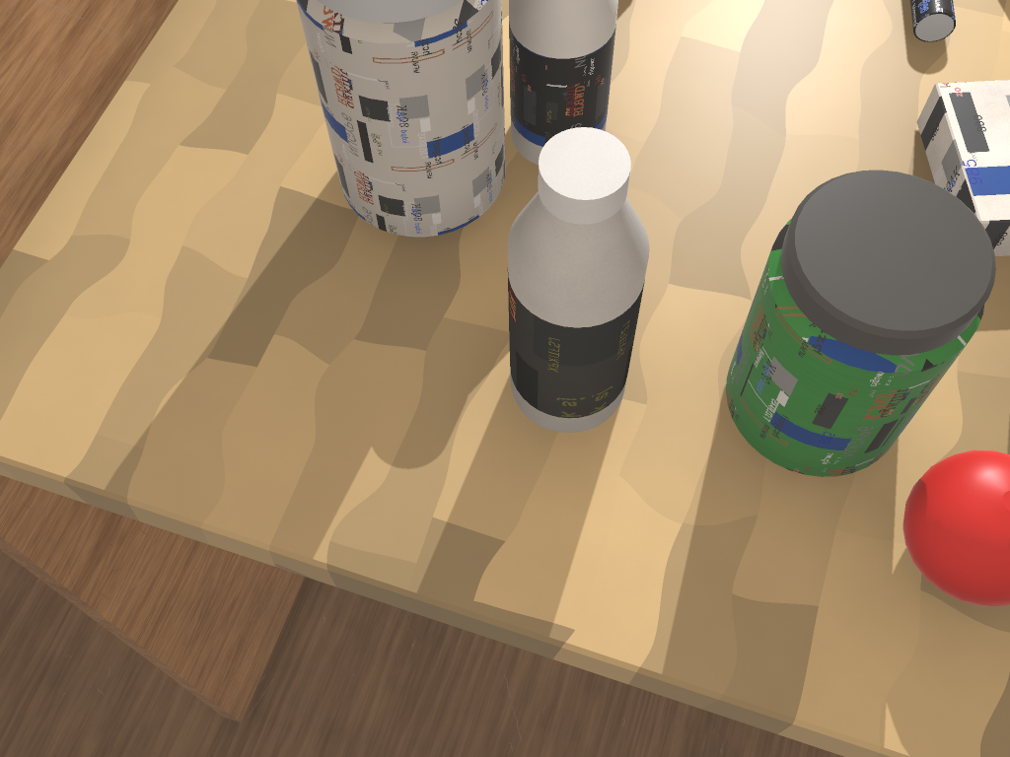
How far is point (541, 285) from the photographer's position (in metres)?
0.375

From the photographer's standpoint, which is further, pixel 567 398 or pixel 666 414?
pixel 666 414

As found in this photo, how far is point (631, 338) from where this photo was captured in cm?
42.3

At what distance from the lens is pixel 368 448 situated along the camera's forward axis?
467mm

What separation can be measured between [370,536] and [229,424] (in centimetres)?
8.4

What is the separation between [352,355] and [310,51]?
0.134m

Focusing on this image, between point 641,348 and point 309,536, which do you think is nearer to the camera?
point 309,536

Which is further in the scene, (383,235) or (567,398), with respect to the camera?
(383,235)

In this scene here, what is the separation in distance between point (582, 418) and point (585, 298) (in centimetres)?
9.5

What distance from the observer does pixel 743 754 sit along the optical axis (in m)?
1.046

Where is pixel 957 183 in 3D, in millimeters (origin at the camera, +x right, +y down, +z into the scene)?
(213, -92, 501)

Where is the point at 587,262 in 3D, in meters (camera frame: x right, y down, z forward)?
(0.028, -0.040, 0.364)

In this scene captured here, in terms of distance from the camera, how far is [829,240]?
1.217 ft

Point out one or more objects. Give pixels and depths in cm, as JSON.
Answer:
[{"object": "jar", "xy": [857, 319], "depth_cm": 35.6}]

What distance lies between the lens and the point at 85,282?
510mm

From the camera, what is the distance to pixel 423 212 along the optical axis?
49.5cm

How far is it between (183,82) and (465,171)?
0.619 feet

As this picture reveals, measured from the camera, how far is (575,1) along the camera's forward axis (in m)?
0.451
